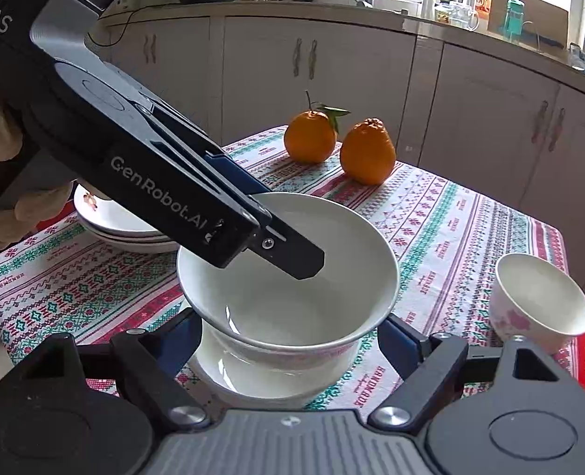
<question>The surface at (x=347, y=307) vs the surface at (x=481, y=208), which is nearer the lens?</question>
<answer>the surface at (x=347, y=307)</answer>
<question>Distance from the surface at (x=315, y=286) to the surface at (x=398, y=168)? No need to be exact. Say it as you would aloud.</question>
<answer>forty-two centimetres</answer>
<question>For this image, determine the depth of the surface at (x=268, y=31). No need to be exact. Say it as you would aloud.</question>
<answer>one hundred twelve centimetres</answer>
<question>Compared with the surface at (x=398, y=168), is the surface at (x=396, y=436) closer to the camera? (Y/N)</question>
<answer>Y</answer>
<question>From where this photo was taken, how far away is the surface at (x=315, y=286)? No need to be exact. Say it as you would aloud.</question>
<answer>nineteen centimetres</answer>
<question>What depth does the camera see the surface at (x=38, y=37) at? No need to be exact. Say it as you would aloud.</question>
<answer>eight centimetres</answer>
